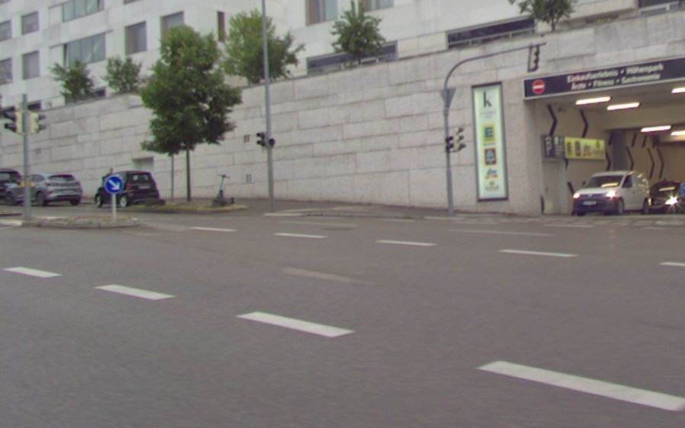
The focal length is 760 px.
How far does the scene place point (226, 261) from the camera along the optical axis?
37.9 feet

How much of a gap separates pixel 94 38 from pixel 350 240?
4667cm

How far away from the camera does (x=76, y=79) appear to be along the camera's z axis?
50946 mm

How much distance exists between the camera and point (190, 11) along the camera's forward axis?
162ft

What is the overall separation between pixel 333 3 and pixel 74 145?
1831 cm

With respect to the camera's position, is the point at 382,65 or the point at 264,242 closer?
the point at 264,242

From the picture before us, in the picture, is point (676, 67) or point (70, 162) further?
point (70, 162)

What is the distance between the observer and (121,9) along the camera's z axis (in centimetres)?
5408

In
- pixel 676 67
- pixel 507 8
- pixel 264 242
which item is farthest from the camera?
pixel 507 8

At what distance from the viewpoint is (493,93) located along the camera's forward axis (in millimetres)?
29491

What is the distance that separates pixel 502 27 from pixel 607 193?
11.0 m

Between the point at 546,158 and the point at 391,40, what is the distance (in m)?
12.1

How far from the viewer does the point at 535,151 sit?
29.2 metres

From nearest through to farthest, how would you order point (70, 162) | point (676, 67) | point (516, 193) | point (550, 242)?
point (550, 242)
point (676, 67)
point (516, 193)
point (70, 162)

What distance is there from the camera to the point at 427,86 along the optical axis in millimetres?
31586

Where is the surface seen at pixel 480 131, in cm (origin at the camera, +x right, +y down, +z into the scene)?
(555, -319, 2992)

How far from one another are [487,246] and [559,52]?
16629 mm

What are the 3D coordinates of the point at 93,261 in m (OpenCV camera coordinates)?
(-3.74, 0.67, 12.65)

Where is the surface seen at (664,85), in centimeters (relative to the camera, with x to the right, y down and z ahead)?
(1180, -454, 2621)

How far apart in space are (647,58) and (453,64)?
8.28 m

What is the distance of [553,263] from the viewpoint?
10.2 meters

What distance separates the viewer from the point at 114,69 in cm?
4730

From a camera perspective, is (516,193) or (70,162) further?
(70,162)
